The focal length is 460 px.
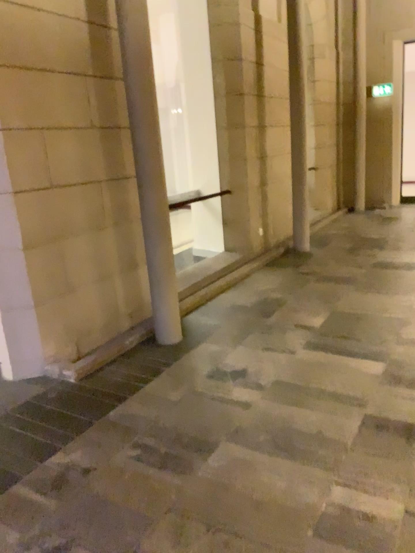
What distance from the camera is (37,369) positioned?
333 cm

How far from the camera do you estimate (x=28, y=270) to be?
10.4 ft

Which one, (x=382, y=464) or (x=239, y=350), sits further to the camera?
(x=239, y=350)

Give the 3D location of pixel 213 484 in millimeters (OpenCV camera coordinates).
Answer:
(34, 987, 2143)

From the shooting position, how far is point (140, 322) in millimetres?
4121

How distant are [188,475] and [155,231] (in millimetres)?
1826

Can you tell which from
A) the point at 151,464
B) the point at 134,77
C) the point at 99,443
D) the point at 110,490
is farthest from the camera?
the point at 134,77

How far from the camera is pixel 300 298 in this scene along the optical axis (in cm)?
460

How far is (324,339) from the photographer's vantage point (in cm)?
361

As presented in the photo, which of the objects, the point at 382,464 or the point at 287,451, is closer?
the point at 382,464

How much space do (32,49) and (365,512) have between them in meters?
3.26

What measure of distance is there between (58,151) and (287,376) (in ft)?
7.36

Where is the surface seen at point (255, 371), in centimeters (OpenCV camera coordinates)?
(33, 69, 318)

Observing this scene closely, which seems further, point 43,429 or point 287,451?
point 43,429

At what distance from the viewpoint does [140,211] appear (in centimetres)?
352

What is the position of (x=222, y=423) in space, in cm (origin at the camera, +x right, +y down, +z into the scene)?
(9, 86, 260)

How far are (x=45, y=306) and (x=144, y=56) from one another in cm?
191

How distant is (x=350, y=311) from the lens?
4.15 metres

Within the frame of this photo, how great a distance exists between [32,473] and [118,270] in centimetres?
198

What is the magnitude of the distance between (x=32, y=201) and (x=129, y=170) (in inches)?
43.9

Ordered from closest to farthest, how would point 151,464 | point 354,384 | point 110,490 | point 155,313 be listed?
point 110,490, point 151,464, point 354,384, point 155,313

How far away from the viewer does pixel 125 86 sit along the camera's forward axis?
382 cm

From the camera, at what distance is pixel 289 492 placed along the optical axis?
206 centimetres
